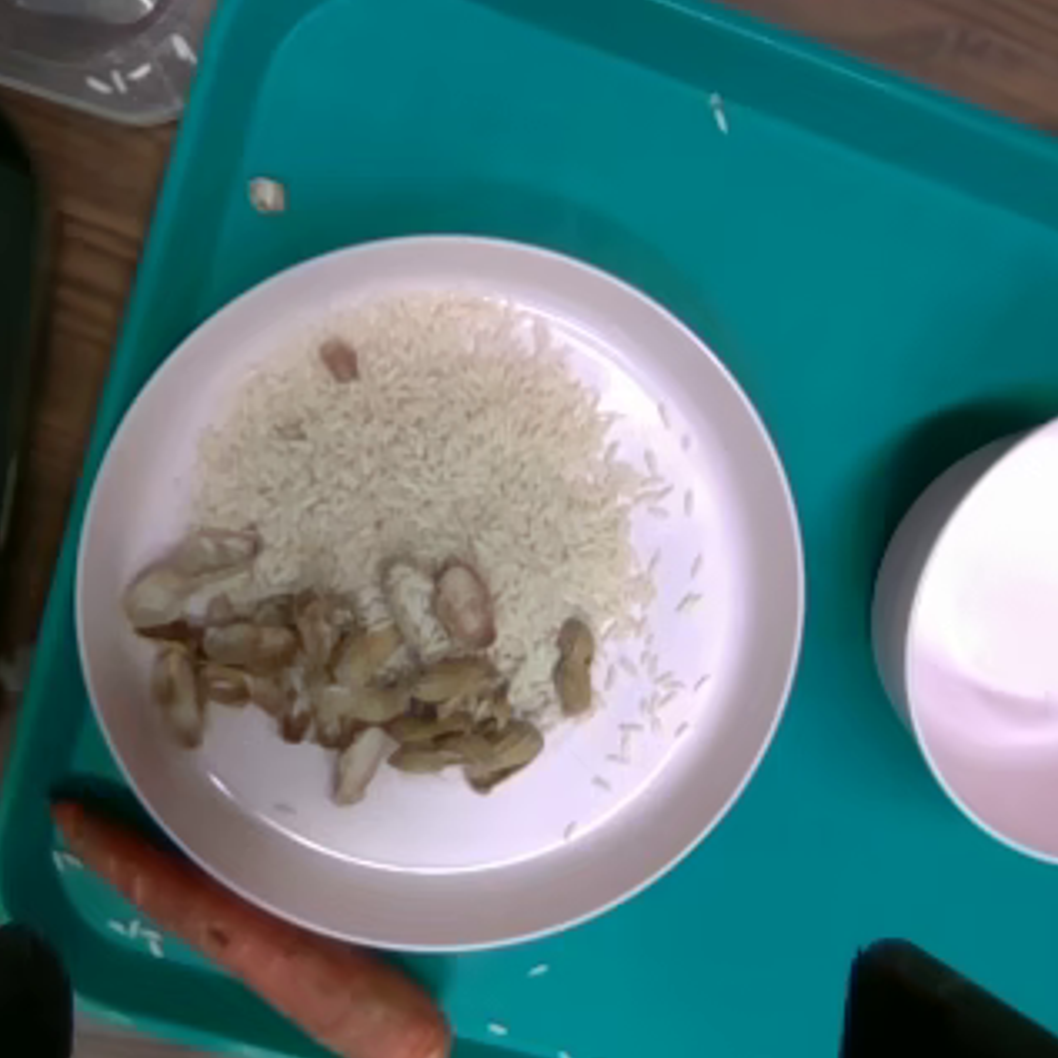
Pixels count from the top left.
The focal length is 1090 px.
Side to side, the width of the white plate seen at <432, 869> is about 187 millimetres.
The white plate seen at <432, 869> is at a depth of 309 millimetres.
In this image, the depth of the teal tray seen at <936, 278> is roughly 292 millimetres.
